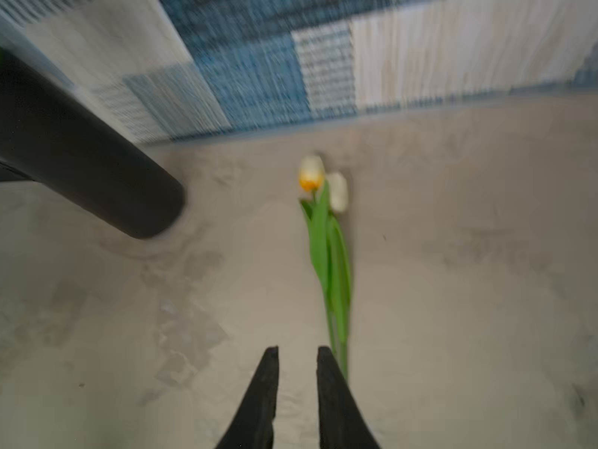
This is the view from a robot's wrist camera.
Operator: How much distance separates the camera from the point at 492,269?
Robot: 24.4 cm
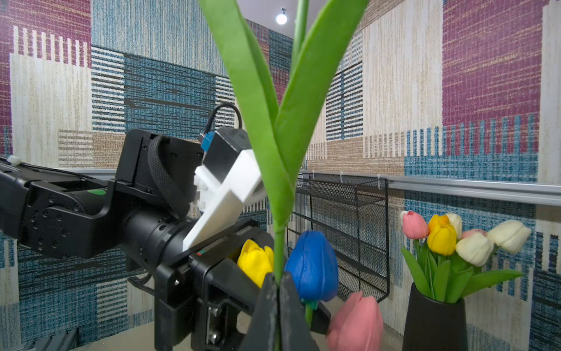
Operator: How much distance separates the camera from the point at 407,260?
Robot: 34.0 cm
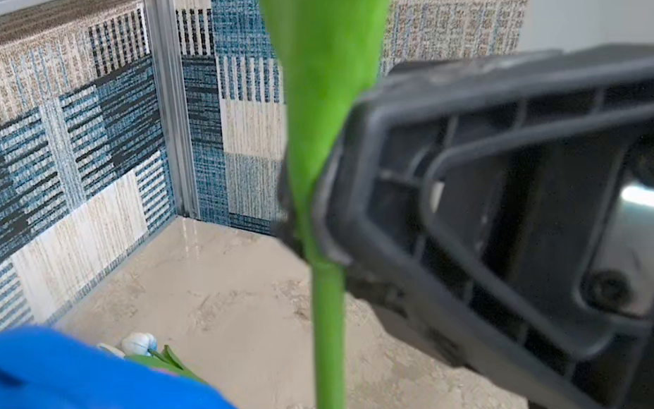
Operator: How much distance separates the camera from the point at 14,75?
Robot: 50.4 cm
